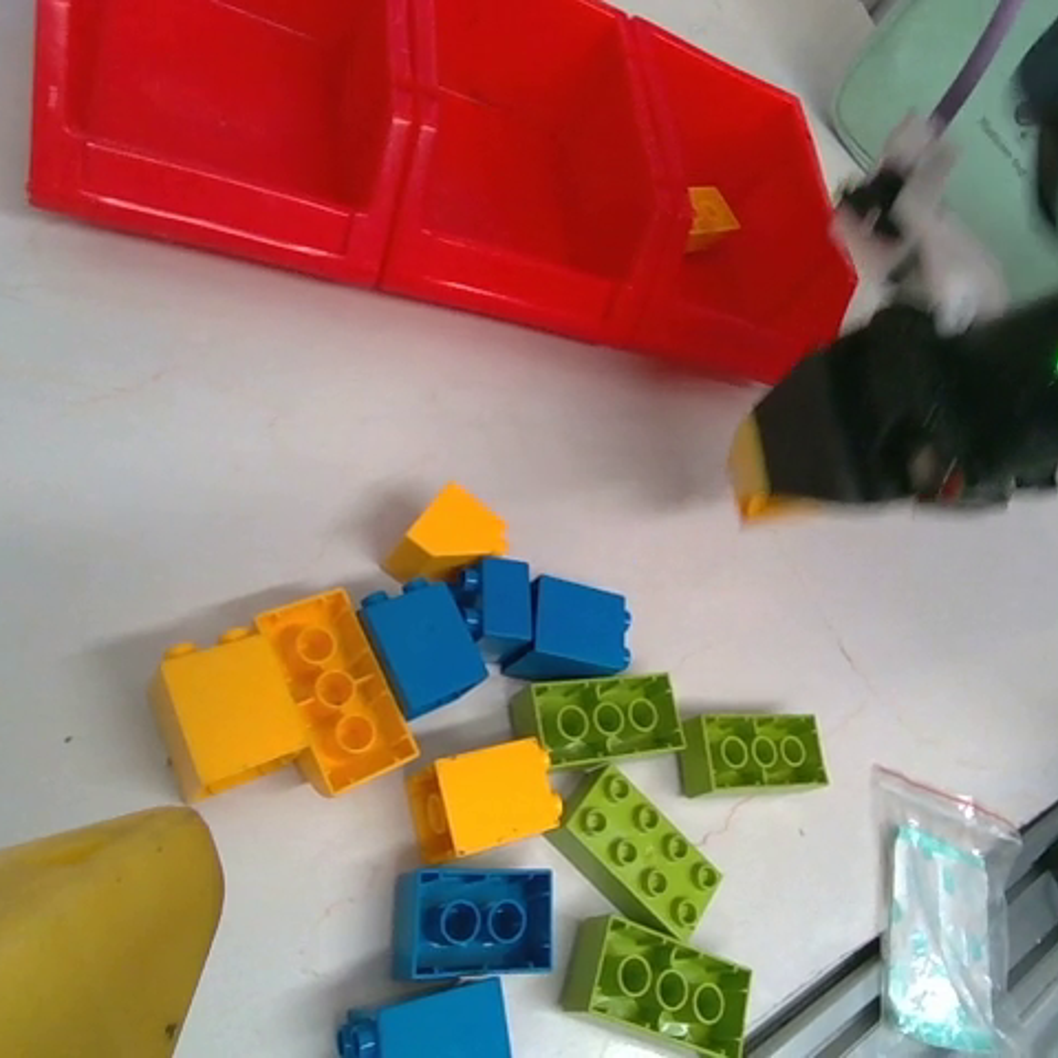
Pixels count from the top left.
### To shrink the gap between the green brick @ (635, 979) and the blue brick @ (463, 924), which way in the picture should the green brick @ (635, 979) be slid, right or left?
left

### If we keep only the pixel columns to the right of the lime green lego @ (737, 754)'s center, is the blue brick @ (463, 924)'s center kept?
no

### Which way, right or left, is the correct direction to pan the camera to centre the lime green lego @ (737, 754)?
right

